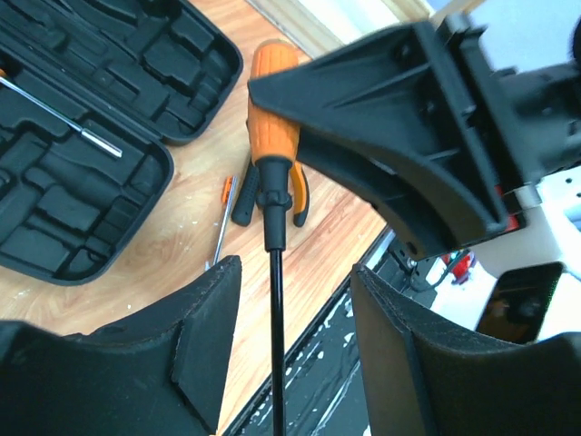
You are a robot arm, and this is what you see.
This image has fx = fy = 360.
(1) If you compare how far the thin screwdriver at column 103, row 144 and the orange-handled screwdriver at column 273, row 135 are from the gripper's fingertips, which one is farther?
Solution: thin screwdriver
(2) Destination is the orange-handled screwdriver at column 273, row 135. Moving the pliers at column 242, row 209 there: closer to the camera or farther from the camera?
Solution: closer
(3) Which side is the thin screwdriver at column 103, row 144 on compared to the pliers at column 242, row 209 in the image, right or left?
Solution: left
